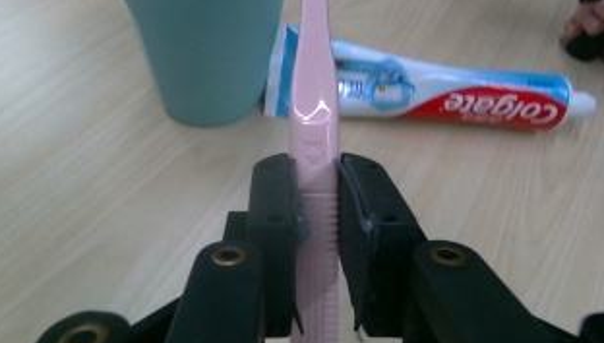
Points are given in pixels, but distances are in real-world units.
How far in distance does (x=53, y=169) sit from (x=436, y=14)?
31.5 cm

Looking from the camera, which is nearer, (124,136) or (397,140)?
(124,136)

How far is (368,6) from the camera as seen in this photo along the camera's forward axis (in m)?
0.352

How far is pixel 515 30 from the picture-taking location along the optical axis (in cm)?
36.3

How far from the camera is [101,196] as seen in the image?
0.218 metres

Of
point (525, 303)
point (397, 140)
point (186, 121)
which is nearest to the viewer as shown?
point (525, 303)

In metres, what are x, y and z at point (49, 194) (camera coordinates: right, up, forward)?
(-0.134, -0.012, 0.214)

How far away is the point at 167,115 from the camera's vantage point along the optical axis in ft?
0.839

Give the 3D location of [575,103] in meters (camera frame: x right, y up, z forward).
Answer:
(0.177, 0.044, 0.281)

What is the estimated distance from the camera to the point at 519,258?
0.237 meters

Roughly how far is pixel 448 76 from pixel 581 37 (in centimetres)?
14.9

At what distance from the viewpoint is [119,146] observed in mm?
237

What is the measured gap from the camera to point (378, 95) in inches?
10.38

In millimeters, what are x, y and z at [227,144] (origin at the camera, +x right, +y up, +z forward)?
(-45, 16, 250)

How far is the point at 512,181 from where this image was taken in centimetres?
26.8

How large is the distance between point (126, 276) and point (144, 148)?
7.7cm

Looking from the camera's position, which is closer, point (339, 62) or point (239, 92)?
point (239, 92)

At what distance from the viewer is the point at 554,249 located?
0.244m

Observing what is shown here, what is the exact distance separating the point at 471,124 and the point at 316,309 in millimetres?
234

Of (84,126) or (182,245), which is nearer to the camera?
(182,245)

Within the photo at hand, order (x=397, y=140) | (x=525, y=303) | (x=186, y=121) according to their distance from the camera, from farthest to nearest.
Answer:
(x=397, y=140), (x=186, y=121), (x=525, y=303)

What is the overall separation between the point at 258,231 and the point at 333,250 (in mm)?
30

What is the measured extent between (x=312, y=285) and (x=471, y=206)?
185 mm
